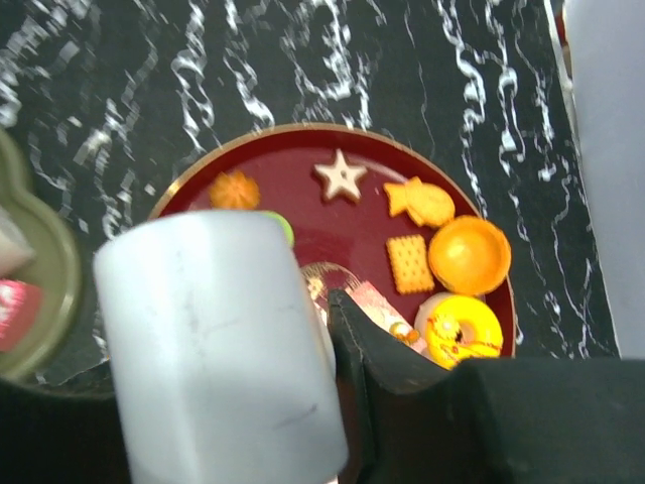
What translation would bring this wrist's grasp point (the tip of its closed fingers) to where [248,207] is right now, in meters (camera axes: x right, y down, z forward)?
(-0.046, -0.048, 0.208)

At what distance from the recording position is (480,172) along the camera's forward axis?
0.422m

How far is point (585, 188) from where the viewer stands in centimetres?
45.5

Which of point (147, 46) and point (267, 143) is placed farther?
point (147, 46)

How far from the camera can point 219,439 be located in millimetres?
73

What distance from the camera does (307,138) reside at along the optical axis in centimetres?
38.1

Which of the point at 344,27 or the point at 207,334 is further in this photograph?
the point at 344,27

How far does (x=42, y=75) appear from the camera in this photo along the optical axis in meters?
0.370

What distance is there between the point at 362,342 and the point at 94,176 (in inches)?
13.18

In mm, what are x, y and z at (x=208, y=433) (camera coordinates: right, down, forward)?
(-19, 32, 73)

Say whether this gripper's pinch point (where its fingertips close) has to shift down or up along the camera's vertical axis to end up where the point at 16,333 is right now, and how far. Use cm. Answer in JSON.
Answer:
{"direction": "down", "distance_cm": 4.5}

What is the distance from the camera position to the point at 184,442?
7.1cm

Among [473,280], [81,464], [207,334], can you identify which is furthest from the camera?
[473,280]

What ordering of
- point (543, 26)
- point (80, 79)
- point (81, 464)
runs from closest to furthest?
point (81, 464), point (80, 79), point (543, 26)

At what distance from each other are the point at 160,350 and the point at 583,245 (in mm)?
439

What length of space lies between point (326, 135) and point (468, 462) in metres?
0.360

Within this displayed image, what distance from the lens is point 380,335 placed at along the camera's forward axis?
99 millimetres

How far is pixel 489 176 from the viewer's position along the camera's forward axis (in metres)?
0.423

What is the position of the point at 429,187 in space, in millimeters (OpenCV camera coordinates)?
(92, -47, 383)

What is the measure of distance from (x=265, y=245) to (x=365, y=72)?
383 millimetres

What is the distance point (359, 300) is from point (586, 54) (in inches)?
15.96

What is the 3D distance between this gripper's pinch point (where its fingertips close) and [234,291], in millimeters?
67

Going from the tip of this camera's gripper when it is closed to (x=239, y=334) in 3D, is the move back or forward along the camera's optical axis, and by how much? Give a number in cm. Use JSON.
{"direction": "back", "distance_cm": 6.9}

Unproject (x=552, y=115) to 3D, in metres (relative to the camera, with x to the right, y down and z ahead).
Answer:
(0.235, -0.129, 0.457)

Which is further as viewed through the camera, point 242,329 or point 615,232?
point 615,232

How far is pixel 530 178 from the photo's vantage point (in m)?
0.430
